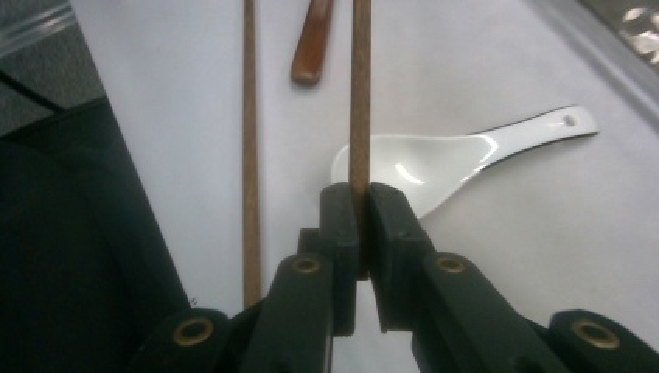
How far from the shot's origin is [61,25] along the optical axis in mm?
1023

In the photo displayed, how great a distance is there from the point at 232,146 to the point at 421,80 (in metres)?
0.10

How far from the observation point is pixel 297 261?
0.07m

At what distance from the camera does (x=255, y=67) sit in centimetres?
18.4

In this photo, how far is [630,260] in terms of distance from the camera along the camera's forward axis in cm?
14.8

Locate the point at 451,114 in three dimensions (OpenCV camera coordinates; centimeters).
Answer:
(6.2, -3.7, 17.2)

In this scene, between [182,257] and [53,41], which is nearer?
[182,257]

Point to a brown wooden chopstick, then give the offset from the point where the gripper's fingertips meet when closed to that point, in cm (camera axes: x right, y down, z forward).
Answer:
(359, 94), offset (-0.1, -3.1, -2.3)

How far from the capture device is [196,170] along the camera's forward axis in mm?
167

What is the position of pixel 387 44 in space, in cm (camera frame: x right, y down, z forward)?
(3.2, -7.8, 18.6)

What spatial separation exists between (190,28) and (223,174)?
9.4 cm

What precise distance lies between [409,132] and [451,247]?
0.194 ft

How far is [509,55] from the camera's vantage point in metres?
0.18

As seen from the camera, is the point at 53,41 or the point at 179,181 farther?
the point at 53,41

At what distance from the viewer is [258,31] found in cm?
19.1

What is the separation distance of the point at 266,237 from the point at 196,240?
3.3 centimetres

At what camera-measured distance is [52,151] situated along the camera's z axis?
27.8cm

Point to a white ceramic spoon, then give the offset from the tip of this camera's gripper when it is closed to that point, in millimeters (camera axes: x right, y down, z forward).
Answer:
(457,156), offset (49, -20, 40)
